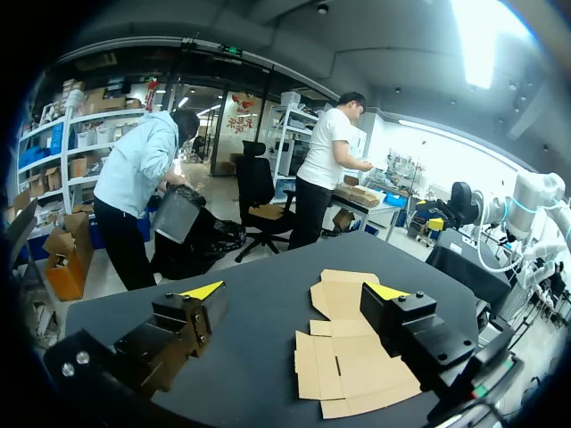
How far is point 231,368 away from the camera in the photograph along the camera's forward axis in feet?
0.736

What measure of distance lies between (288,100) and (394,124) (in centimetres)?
311.4

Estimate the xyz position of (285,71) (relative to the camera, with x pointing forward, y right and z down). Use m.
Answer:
(2.438, -0.142, -2.503)

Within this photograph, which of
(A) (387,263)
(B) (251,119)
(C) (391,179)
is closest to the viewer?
(A) (387,263)

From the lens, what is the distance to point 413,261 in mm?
689

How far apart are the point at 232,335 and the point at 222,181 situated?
413.6 cm

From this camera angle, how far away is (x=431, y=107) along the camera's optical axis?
2.748 metres

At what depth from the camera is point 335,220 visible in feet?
7.521

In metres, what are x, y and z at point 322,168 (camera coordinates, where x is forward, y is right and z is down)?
(1.225, 0.196, -0.345)

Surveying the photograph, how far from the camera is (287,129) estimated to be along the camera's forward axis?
267.0cm

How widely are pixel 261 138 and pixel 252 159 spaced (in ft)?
4.869

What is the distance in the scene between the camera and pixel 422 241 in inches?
121.79

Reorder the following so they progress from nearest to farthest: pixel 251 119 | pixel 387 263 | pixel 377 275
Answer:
pixel 377 275, pixel 387 263, pixel 251 119

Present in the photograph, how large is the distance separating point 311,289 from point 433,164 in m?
4.729

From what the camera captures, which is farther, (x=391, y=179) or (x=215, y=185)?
(x=391, y=179)

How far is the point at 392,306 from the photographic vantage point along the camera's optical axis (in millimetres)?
69

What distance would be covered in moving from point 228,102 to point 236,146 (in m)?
0.794

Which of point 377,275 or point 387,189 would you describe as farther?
point 387,189

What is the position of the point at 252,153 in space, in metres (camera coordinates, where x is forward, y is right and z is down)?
(1.753, -0.411, -0.659)

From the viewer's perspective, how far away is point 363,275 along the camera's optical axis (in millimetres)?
536

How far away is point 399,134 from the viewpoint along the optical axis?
3.922 metres

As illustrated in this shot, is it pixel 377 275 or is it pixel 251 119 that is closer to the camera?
pixel 377 275

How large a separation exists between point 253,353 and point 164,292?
9.59 inches
